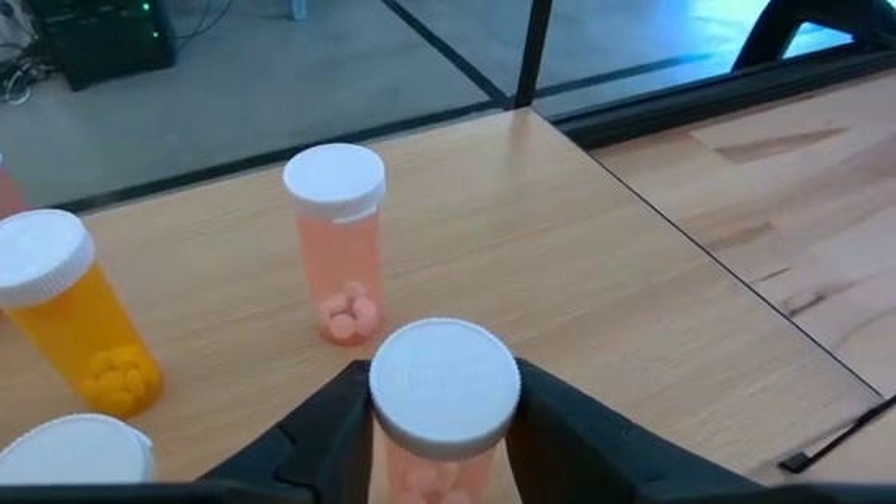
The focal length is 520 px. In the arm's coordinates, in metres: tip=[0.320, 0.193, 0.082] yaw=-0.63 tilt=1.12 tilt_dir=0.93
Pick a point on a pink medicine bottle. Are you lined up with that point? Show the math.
Pink medicine bottle: at (436, 440)
Where the gripper would land if lowered straight down: (437, 383)
Error right in the picture ≈ -0.003 m
Error up in the picture ≈ -0.021 m
Picture right, in the arm's axes = (cos(yaw), sin(yaw)) = (cos(-0.63), sin(-0.63)) = (0.808, -0.589)
Picture up, in the arm's axes = (-sin(yaw), cos(yaw)) = (0.589, 0.808)
Move = error right × picture right + error up × picture up = -0.003 × (0.808, -0.589) + (-0.021) × (0.589, 0.808) = (-0.015, -0.015) m
New position = tip + move = (0.320, 0.193) + (-0.015, -0.015) = (0.305, 0.178) m
Length of the move = √((-0.015)² + (-0.015)²) = 0.021 m
Lined up (within 0.02 m)? 0.021 ≥ 0.02, so no
